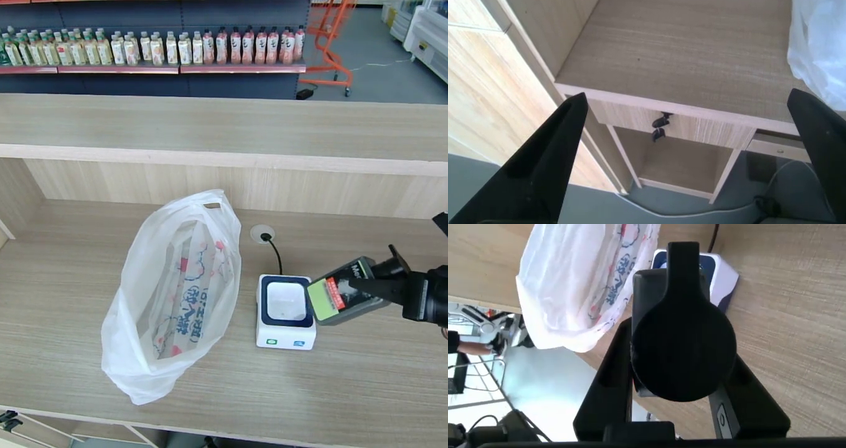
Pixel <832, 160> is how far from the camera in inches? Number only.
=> 3.6
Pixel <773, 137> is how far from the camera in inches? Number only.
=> 17.1
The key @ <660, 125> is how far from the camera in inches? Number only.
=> 16.2
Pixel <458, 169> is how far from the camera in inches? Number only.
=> 47.1
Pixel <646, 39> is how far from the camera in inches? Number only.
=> 17.1
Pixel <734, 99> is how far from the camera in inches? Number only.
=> 14.2
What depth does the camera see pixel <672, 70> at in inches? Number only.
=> 15.7
